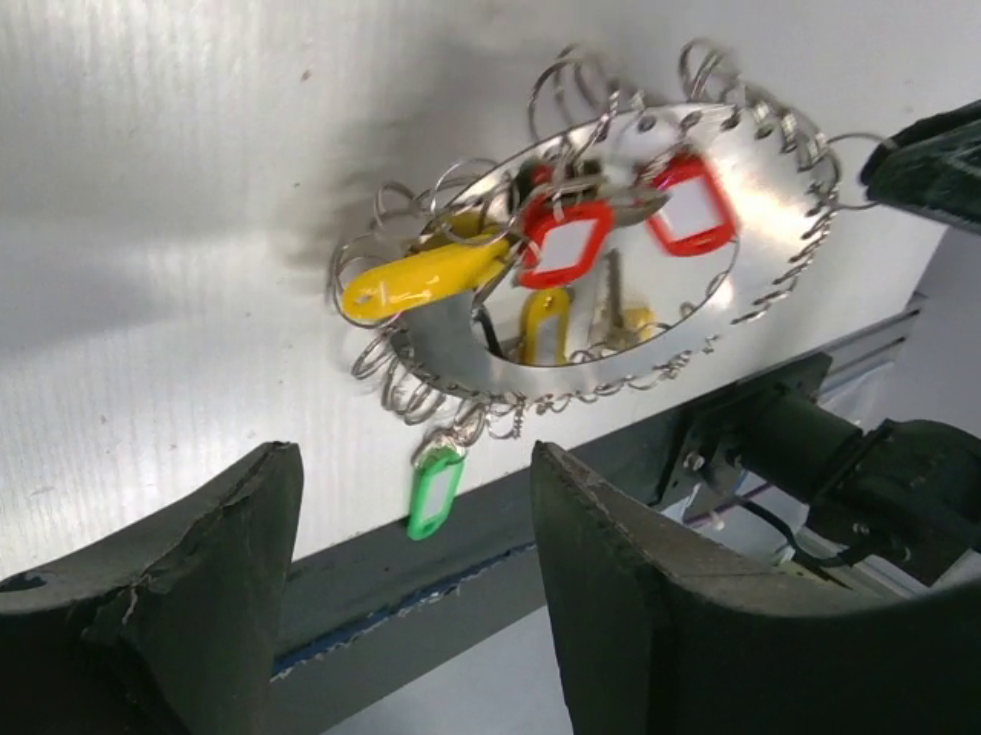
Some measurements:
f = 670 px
(1) Horizontal direction for moving the green tag at (436, 486) to the red tag at (693, 225)? (left/right)
Solution: Right.
(2) As the frame is displayed, does the red tag at (693, 225) sit down or up from the green tag at (436, 486)?
Solution: Up.
